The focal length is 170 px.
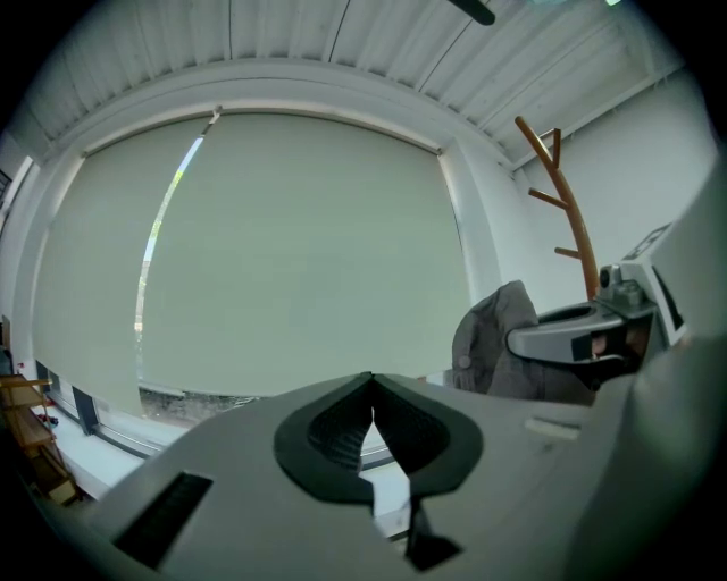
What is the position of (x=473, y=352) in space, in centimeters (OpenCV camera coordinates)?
(11.8, 7.0, 16.4)

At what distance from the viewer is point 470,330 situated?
0.562 feet

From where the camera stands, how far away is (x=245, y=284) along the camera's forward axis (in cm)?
60.0

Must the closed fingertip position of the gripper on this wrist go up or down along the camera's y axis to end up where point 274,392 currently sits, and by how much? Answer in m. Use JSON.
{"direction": "down", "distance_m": 0.347}

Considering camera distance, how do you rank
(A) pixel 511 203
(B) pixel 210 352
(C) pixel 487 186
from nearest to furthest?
(B) pixel 210 352 < (C) pixel 487 186 < (A) pixel 511 203

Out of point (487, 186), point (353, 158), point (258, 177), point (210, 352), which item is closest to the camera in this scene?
point (210, 352)

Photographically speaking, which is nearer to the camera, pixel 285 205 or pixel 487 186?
pixel 285 205

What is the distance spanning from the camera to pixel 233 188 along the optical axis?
24.83 inches

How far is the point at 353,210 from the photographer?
2.709 feet

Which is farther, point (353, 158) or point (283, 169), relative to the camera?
point (353, 158)

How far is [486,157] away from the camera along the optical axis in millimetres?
1194

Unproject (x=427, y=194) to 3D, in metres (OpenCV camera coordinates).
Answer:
(0.426, -0.649, 1.051)

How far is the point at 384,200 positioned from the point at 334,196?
0.29 meters

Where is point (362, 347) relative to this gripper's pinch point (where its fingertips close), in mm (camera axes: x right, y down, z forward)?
(-19, 202, 609)

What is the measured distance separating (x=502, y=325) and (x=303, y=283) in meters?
0.67

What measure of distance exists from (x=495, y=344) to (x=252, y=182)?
1038 mm

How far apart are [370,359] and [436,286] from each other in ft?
1.77

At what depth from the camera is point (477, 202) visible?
0.95 meters

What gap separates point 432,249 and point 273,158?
1034mm

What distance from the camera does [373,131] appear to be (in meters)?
1.00

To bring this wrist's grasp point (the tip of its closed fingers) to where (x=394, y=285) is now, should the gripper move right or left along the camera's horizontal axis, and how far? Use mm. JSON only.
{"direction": "right", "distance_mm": 135}

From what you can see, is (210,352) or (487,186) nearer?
(210,352)

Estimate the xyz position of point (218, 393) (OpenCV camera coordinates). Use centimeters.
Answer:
(-56.7, 40.4, 48.0)

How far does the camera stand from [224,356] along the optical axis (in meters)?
0.52

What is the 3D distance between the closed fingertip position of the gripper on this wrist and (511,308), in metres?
0.15

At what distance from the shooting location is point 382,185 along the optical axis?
924 millimetres

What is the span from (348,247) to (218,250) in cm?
56.9
